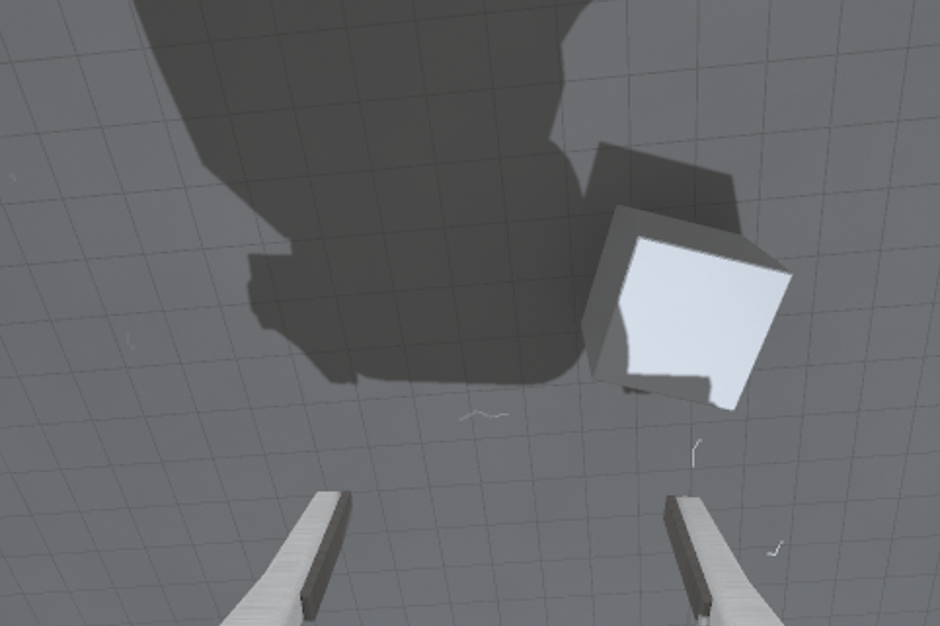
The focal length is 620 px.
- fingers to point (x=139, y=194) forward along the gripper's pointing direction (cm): 3.3
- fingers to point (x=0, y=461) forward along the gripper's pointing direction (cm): 3.3
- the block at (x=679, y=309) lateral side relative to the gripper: right
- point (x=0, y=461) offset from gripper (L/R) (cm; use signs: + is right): -13.3
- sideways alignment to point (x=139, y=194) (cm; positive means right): -8.0
